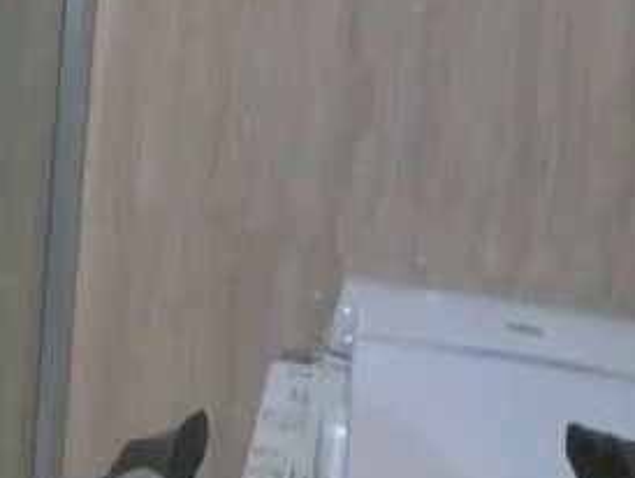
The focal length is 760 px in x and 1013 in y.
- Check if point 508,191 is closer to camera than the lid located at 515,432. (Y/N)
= N
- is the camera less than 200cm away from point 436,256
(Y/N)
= Y
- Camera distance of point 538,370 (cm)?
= 72.8
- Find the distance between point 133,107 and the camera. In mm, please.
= 1000
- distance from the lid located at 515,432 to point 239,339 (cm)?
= 46.0
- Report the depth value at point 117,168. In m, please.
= 1.002
